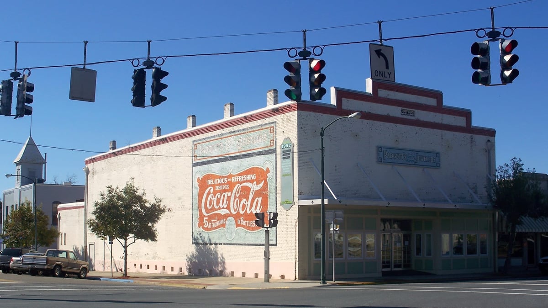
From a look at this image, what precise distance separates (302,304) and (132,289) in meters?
9.63

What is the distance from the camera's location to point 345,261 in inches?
1102

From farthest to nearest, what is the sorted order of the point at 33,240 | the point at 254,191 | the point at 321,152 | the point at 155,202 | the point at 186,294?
the point at 33,240
the point at 155,202
the point at 254,191
the point at 321,152
the point at 186,294

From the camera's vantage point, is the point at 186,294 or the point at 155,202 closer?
the point at 186,294

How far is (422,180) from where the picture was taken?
31.5 metres

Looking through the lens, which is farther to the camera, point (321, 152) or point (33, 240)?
point (33, 240)

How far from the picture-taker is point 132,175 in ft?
135

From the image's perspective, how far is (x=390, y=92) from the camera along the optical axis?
30797mm

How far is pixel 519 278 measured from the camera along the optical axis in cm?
2994

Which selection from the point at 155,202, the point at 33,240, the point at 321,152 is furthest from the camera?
the point at 33,240

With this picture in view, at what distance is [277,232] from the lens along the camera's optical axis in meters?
28.0

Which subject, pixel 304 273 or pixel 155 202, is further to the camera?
pixel 155 202

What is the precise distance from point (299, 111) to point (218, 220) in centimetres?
834

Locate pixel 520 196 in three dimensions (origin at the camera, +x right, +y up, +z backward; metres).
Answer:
(13.05, -2.26, -31.62)

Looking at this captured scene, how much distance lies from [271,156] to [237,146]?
2.90m

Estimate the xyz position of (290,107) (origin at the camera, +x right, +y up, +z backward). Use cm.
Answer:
(75, 214, -2767)

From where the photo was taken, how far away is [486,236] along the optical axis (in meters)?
33.8

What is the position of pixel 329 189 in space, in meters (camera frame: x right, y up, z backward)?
(2.49, -1.61, -26.88)

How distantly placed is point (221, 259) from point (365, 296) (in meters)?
14.8

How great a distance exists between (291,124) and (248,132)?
3.44 meters

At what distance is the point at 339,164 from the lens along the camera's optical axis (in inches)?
1116

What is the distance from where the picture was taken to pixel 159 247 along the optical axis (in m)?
37.7

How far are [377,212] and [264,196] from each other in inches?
222
